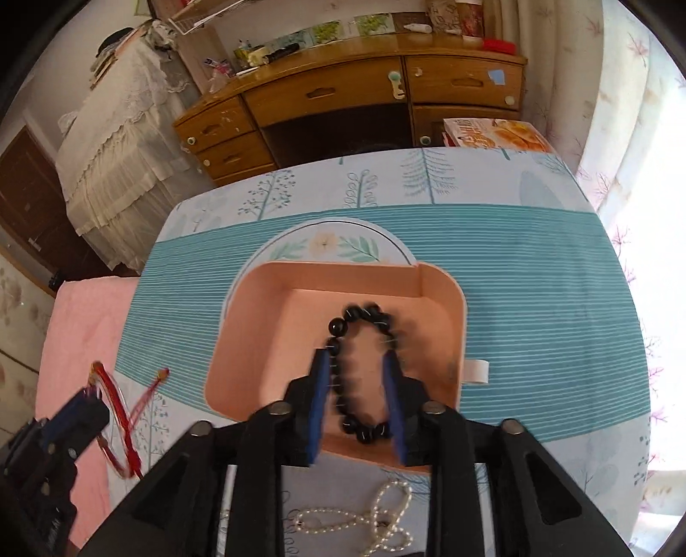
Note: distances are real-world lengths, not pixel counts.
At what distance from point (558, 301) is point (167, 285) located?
0.520 m

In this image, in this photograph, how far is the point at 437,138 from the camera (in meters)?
0.674

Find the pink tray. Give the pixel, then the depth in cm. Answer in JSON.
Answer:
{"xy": [266, 309], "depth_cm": 23.2}

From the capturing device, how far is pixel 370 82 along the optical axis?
54.1 cm

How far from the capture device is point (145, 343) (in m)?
0.306

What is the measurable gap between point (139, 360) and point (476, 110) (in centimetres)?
95.3

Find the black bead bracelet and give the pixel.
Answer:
[365, 372]

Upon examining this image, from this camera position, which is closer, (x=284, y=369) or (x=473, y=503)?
(x=473, y=503)

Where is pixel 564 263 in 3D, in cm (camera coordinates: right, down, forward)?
(23.2, -3.5, 22.1)

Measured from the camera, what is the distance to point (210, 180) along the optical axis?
0.966 metres

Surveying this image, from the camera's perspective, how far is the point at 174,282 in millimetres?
339

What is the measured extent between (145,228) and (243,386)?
55.53 inches

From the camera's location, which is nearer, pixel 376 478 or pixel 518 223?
pixel 376 478

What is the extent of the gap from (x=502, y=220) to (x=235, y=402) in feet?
1.080

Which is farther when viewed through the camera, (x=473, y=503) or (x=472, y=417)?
(x=472, y=417)

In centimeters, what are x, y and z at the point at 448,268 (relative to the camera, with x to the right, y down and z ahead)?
(9.4, -2.6, 25.2)

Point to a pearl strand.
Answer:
[377, 514]

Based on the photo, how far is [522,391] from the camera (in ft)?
0.606

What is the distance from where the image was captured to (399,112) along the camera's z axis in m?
0.628

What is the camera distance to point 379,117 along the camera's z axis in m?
0.652
